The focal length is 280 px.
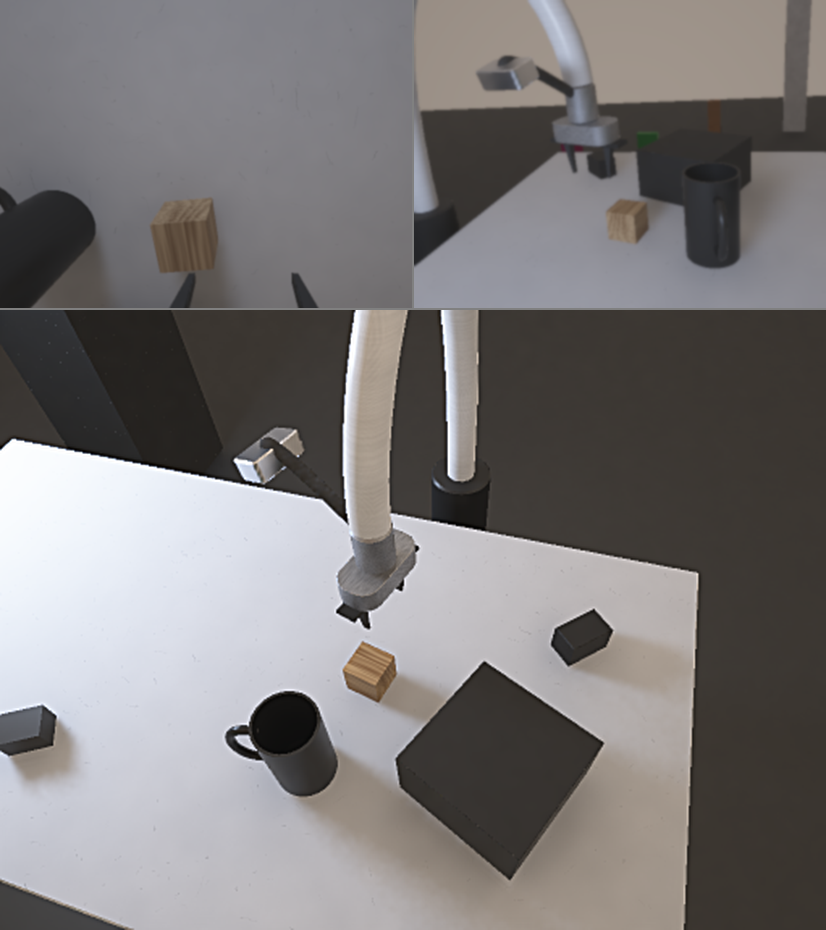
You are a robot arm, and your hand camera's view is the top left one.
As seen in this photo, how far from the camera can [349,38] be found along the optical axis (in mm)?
209

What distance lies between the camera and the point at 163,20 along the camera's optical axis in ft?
0.737

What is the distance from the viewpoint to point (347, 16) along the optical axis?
0.676ft

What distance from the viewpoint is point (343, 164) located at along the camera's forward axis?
0.764ft

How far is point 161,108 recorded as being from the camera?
242 mm

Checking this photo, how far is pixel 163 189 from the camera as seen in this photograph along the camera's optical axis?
0.260m

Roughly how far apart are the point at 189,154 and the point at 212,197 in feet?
0.144

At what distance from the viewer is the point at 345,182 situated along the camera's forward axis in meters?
0.237

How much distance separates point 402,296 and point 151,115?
11.60 inches

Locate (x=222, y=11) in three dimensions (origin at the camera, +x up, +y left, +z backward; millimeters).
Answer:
(107, -13, -217)

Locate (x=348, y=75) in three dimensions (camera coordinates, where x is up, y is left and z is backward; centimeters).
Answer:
(6.2, -11.2, -21.5)

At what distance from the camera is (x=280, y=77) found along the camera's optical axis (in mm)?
223

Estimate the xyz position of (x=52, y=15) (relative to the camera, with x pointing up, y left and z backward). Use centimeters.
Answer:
(10.5, 11.6, -23.5)

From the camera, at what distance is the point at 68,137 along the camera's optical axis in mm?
259

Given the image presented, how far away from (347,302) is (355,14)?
264mm
